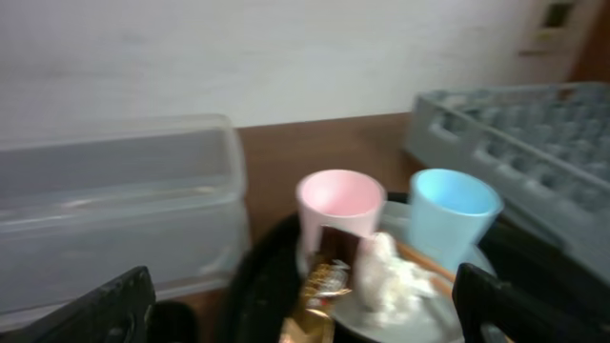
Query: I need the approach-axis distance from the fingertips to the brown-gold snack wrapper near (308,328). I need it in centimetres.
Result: 8.2
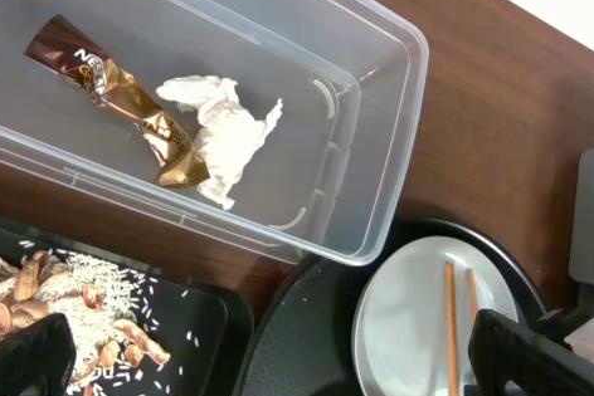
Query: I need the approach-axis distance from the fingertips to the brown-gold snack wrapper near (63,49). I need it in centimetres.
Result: 21.8
